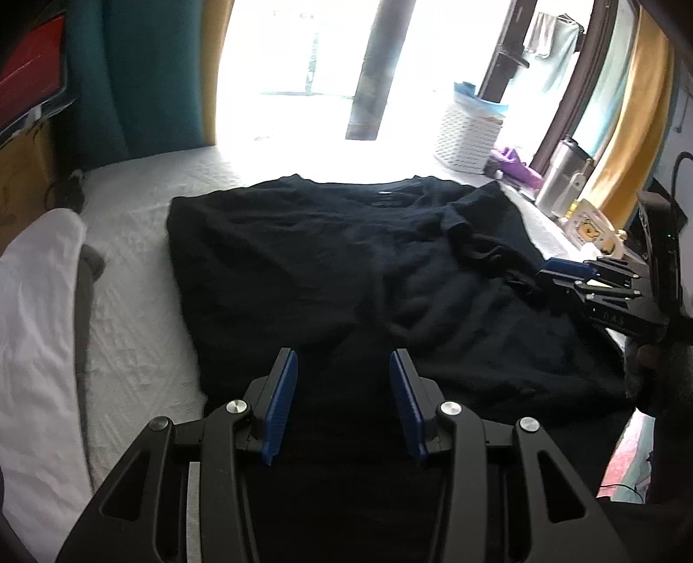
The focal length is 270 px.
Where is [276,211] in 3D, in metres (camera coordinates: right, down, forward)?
(-0.066, -0.067, 0.243)

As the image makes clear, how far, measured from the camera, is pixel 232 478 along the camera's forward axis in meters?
0.047

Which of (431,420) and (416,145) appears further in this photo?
(416,145)

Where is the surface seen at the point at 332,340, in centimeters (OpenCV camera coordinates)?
(-0.8, 3.5, 15.9)

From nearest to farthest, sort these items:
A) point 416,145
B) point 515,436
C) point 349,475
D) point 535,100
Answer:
1. point 515,436
2. point 349,475
3. point 416,145
4. point 535,100

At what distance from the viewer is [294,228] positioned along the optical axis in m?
0.230

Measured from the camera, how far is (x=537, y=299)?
9.26 inches

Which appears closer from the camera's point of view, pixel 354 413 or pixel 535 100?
pixel 354 413

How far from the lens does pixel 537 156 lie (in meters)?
0.836

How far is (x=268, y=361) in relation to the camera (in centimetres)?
14.0

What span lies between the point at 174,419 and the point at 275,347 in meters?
0.078

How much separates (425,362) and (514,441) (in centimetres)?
11.4

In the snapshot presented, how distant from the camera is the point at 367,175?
13.46 inches

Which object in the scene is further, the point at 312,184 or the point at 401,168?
the point at 401,168

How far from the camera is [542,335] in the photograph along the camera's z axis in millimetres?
208

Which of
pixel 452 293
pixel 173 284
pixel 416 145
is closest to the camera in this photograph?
pixel 173 284

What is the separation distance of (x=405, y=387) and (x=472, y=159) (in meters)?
0.476

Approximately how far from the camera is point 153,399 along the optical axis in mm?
118

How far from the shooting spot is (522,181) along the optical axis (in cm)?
46.6

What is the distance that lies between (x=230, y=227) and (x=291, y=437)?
16.5 centimetres

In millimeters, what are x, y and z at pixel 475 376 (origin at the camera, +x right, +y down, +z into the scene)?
(92, 66, 166)

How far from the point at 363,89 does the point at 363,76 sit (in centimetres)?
3.0
